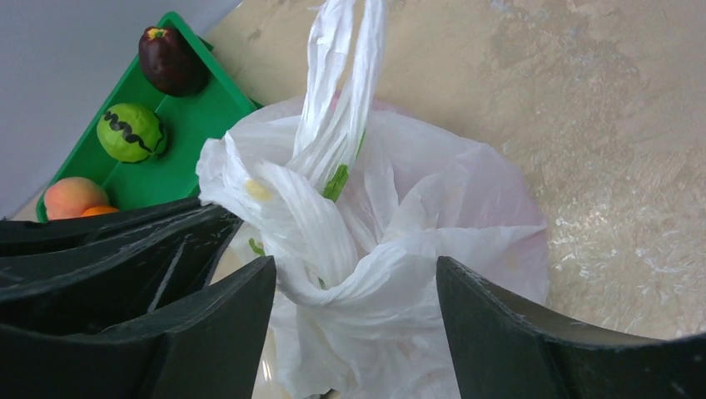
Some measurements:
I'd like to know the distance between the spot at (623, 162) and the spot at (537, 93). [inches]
roughly 3.4 in

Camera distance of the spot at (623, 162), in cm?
roughly 26.7 cm

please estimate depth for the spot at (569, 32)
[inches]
roughly 11.8 in

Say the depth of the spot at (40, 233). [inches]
roughly 5.2 in

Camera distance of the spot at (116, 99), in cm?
roughly 49.9 cm

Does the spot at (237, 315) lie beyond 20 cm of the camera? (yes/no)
no

